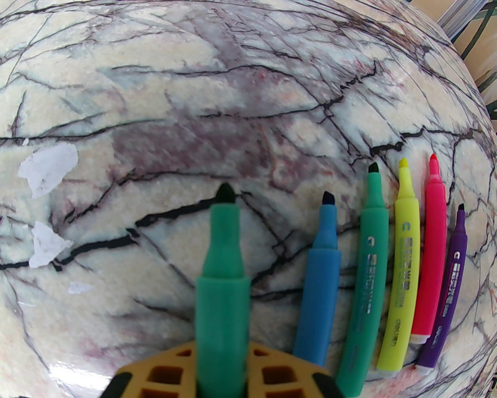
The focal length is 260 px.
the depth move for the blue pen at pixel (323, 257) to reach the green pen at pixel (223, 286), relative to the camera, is closer
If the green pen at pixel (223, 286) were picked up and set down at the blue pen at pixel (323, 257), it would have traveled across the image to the right.
